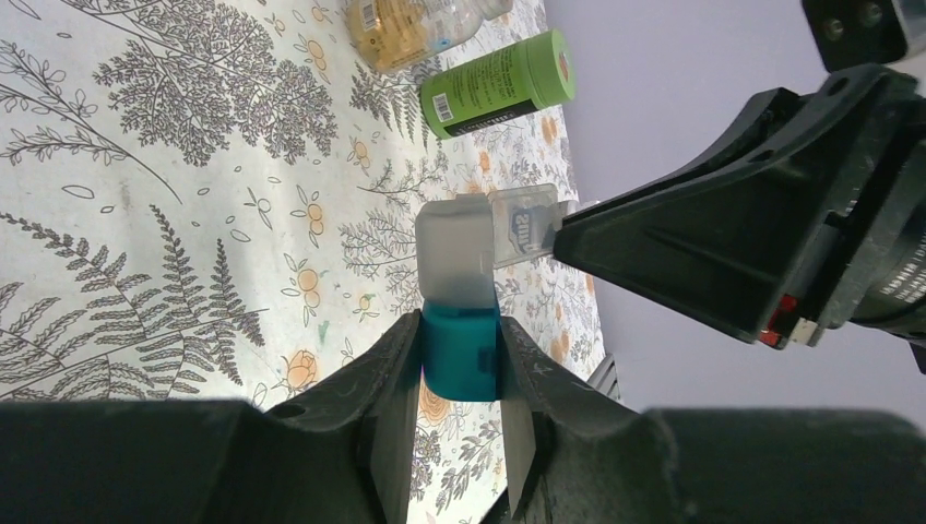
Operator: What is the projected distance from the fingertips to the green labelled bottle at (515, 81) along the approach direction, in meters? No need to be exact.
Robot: 0.22
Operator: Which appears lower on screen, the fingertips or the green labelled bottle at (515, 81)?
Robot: the fingertips
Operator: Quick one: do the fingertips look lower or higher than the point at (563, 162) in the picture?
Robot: lower
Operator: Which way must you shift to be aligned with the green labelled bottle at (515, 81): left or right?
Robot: right
